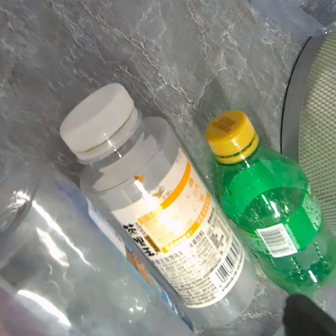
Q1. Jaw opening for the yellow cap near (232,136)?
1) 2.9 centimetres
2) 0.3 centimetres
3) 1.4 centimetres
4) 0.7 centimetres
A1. 1)

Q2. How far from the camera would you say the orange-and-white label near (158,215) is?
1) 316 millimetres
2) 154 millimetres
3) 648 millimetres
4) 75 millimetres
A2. 2)

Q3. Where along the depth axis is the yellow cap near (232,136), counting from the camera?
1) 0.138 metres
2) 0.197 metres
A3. 2)

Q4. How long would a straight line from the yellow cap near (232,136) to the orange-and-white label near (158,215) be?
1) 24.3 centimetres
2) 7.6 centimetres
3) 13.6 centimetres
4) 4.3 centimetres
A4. 2)

